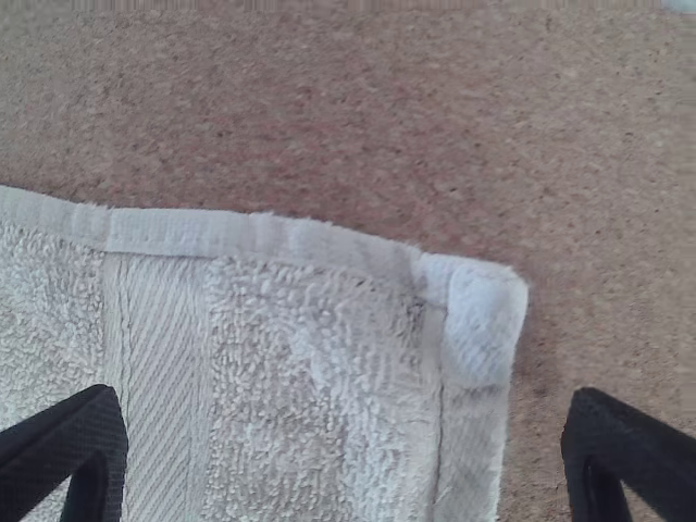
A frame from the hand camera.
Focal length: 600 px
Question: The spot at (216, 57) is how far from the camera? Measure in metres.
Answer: 0.115 m.

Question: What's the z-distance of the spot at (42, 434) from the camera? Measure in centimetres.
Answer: 6.9 cm.

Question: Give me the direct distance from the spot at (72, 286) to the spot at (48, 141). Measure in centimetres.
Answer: 3.6 cm.

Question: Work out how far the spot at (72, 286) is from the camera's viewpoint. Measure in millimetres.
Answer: 124 mm.

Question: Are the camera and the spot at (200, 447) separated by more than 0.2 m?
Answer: No.

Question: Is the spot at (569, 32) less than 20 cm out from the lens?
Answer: Yes.

